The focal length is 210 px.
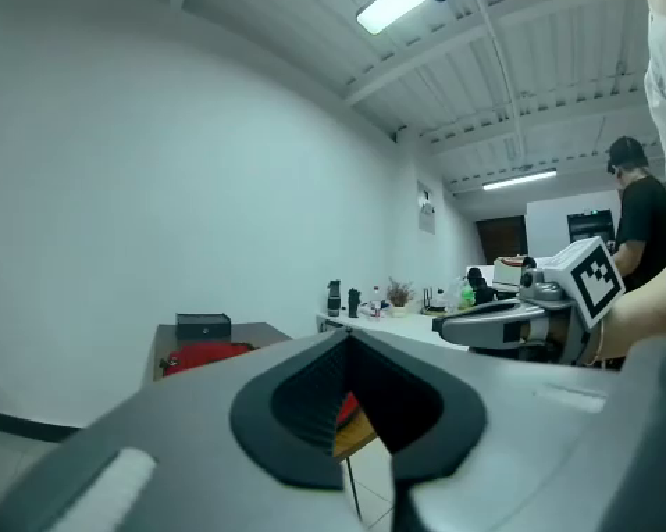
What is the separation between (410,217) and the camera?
2.07m

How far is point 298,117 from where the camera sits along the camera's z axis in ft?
4.27

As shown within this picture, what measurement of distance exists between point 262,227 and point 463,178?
3991mm

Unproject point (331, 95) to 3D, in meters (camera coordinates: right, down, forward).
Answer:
(-0.023, -1.537, 1.518)

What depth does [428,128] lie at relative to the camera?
2129 millimetres

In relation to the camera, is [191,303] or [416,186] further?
[416,186]

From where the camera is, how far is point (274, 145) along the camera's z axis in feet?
3.95

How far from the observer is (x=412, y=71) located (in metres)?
1.32

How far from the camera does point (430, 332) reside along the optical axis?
1072mm

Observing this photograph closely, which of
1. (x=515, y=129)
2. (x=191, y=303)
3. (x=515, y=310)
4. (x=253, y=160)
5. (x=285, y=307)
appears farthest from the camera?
(x=515, y=129)

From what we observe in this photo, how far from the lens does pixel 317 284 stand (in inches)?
58.75

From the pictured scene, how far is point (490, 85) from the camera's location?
1.26 metres

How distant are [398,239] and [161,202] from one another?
79.13 inches

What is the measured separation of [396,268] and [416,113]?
178.1cm

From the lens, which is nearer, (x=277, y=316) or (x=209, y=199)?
(x=209, y=199)

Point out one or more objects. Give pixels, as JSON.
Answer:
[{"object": "strip light", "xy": [391, 4]}]

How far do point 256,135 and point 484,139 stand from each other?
259.8 cm

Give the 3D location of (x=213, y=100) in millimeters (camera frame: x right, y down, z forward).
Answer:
(-721, -943, 905)
